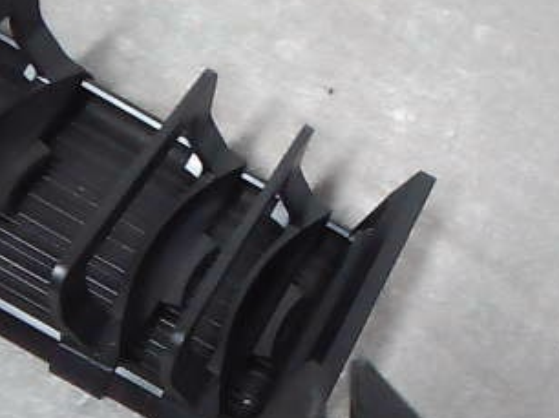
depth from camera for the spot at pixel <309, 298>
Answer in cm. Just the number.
35.8
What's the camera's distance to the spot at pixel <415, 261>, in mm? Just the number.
390
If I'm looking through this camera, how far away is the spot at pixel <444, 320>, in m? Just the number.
0.379
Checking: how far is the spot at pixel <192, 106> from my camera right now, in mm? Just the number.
320
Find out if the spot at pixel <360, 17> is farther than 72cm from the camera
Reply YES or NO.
NO.
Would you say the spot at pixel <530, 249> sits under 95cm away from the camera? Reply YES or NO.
YES.
